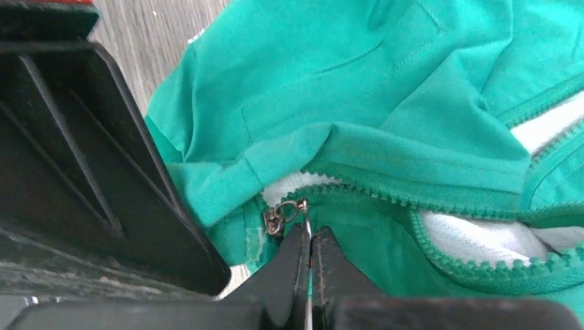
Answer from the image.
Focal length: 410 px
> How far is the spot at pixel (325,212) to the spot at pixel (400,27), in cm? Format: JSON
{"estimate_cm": 11.0}
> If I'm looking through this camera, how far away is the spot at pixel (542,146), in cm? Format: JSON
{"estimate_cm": 18.7}
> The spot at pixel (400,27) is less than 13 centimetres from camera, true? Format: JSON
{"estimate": false}
